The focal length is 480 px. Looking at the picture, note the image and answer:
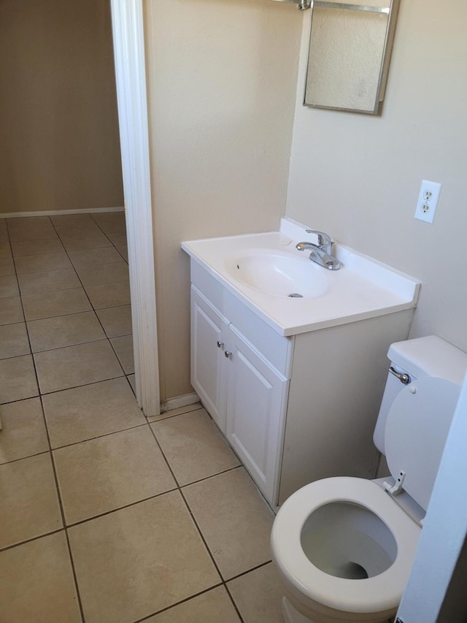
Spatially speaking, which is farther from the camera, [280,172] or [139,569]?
[280,172]

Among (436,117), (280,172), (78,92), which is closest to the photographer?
(436,117)

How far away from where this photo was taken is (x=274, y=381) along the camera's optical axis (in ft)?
5.00

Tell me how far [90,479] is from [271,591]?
805mm

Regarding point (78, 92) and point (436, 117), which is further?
point (78, 92)

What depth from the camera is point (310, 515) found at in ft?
4.29

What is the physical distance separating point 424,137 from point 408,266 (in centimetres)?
39

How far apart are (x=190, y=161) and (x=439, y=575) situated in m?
1.68

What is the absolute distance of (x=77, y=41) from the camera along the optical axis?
14.9 feet

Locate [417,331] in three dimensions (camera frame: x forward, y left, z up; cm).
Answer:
(158, -61, -6)

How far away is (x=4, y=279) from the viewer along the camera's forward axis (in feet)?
11.6

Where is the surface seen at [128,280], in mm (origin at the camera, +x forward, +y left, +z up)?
(3594, 788, 229)

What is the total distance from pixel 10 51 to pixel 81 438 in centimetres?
391

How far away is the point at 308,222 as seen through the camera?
79.7 inches

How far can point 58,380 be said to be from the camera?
2.47 meters

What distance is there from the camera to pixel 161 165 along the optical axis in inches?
72.3

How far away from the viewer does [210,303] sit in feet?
6.26

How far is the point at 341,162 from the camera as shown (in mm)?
1769

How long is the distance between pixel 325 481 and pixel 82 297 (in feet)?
7.90

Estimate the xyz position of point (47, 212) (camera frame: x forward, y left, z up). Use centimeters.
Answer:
(503, 195, 104)

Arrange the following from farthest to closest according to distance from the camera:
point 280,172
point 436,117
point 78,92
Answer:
point 78,92, point 280,172, point 436,117

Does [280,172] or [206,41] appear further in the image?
[280,172]

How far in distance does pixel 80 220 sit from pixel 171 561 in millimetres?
4036
